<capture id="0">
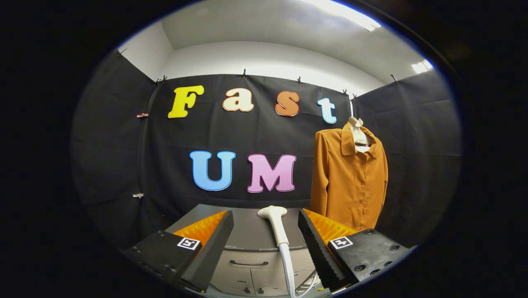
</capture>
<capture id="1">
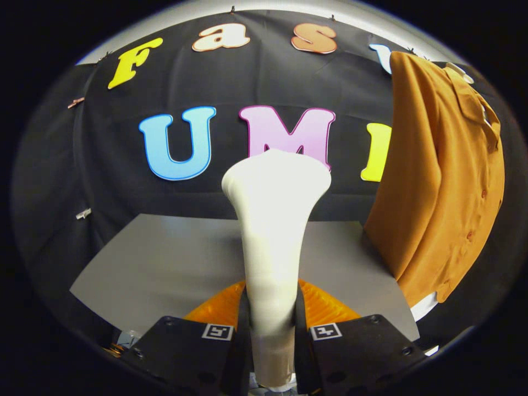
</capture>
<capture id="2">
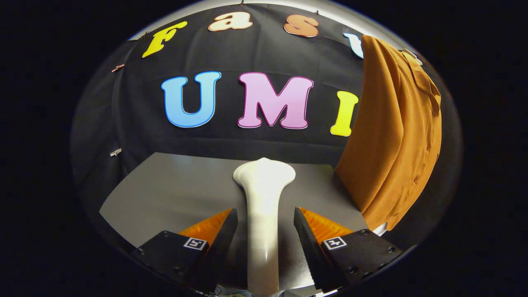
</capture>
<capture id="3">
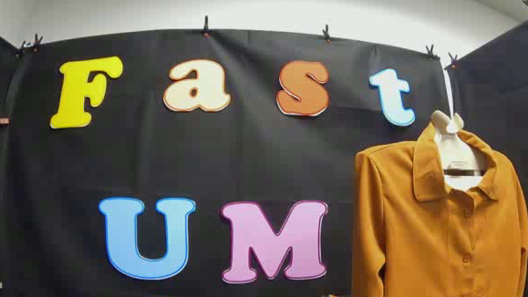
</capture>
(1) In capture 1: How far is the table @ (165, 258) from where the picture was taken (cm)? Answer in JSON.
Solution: {"answer_cm": 25.5}
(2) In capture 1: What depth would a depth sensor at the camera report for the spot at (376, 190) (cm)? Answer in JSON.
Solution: {"answer_cm": 74.6}
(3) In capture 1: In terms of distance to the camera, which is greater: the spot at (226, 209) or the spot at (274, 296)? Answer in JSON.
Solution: {"answer": "spot at (226, 209)"}
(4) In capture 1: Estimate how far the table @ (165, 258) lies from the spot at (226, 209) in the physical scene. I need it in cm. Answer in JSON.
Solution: {"answer_cm": 47.7}
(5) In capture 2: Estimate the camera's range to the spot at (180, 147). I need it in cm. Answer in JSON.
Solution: {"answer_cm": 61.6}
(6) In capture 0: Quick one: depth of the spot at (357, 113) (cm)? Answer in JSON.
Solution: {"answer_cm": 124.8}
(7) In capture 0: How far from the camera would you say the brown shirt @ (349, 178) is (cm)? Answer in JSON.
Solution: {"answer_cm": 46.3}
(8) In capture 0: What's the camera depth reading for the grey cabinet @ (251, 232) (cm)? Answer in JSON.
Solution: {"answer_cm": 37.4}
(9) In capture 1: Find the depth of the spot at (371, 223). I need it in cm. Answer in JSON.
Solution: {"answer_cm": 28.2}
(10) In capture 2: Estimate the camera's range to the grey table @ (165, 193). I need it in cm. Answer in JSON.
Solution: {"answer_cm": 19.6}
